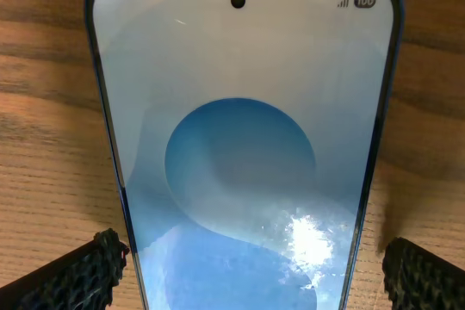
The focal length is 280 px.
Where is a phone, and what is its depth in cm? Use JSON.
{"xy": [244, 82], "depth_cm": 6.9}
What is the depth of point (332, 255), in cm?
9.2
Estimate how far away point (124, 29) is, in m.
0.07
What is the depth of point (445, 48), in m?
0.07
